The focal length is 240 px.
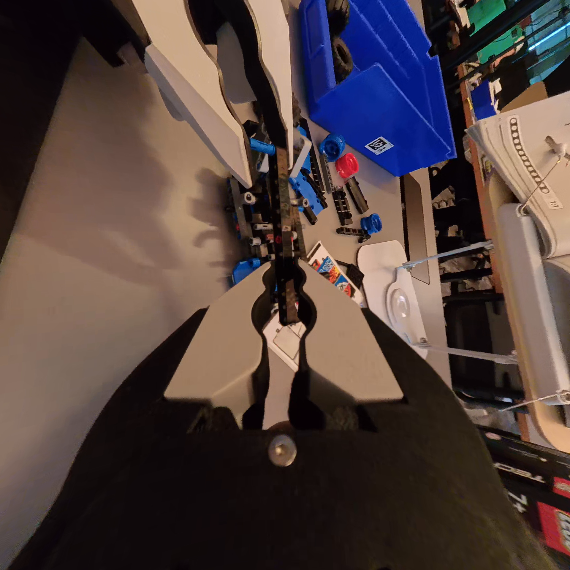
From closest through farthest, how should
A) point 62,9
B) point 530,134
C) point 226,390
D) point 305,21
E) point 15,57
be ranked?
point 226,390
point 15,57
point 62,9
point 530,134
point 305,21

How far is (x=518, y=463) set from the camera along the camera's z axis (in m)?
0.204

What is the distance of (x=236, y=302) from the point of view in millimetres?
97

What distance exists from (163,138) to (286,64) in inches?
5.03

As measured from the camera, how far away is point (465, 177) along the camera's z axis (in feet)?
5.774

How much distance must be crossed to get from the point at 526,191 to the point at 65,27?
1.364 feet

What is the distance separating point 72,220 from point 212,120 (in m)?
0.117

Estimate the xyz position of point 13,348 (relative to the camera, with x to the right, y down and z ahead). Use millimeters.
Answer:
(-146, 34, 129)

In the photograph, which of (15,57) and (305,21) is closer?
(15,57)

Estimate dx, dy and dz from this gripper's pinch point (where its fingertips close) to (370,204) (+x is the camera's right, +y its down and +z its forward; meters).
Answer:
(0.146, -0.123, 0.257)

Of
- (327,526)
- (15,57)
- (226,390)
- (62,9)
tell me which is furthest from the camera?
(62,9)

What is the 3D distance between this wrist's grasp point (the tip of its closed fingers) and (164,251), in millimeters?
101

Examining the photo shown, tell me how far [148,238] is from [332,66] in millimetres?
304

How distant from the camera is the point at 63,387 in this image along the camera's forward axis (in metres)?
0.138

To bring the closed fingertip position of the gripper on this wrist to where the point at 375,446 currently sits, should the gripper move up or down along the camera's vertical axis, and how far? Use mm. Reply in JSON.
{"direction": "down", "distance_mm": 49}

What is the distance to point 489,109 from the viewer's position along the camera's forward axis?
1.661 m

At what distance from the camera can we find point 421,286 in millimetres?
494

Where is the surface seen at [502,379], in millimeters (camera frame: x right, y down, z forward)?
(955, 415, 1050)

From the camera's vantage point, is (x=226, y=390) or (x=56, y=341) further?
(x=56, y=341)

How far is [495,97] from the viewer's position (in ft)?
5.709

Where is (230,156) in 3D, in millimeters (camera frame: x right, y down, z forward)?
(-28, -65, 121)

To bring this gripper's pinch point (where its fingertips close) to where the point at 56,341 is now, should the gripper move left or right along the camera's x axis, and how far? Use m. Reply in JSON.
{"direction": "left", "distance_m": 0.134}

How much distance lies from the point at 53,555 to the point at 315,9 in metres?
0.479

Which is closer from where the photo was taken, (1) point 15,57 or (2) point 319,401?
(2) point 319,401

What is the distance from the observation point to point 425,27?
1884 millimetres

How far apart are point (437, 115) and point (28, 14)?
22.00 inches

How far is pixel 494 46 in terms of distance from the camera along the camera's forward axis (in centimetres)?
192.7
